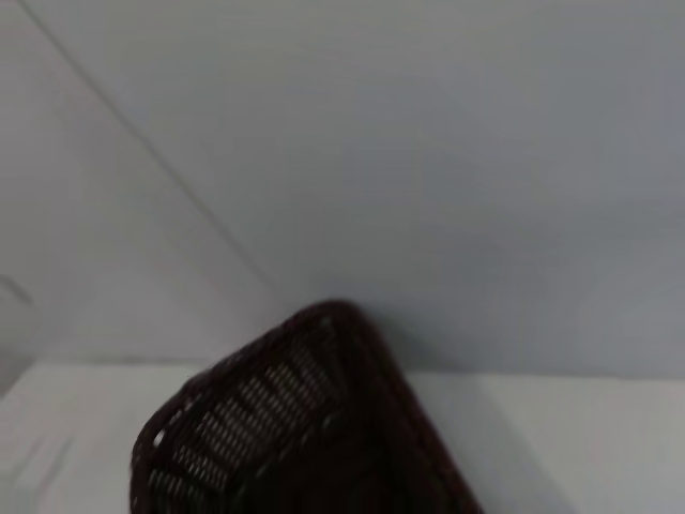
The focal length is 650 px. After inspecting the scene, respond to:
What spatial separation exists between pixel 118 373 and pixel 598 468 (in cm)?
57.5

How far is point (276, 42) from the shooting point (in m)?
0.298

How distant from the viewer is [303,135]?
34.0 cm

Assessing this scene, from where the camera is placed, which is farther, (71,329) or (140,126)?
(71,329)

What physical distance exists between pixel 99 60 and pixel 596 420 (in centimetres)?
37.3

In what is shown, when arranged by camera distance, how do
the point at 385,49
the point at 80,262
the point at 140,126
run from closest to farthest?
the point at 385,49 → the point at 140,126 → the point at 80,262

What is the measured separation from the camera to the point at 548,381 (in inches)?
18.17

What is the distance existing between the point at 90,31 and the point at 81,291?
367 mm

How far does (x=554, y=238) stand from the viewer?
0.344 metres

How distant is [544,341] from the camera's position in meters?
0.432

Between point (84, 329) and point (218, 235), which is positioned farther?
point (84, 329)

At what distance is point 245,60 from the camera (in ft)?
1.026

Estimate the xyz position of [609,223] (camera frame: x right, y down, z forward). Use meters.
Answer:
(0.129, -0.017, 0.323)

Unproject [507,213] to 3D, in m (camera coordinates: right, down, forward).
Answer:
(0.083, -0.024, 0.340)

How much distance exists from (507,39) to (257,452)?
39.1 centimetres

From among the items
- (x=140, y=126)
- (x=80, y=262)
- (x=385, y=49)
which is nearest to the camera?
(x=385, y=49)

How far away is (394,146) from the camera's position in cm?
32.5

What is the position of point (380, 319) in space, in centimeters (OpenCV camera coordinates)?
(2.3, 4.5, 47.8)

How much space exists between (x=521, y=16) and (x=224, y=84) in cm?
15.5

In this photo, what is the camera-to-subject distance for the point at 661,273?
1.116ft

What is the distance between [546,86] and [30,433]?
75.2 centimetres

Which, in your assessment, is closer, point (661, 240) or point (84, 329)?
point (661, 240)

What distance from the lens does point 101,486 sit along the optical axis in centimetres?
63.9
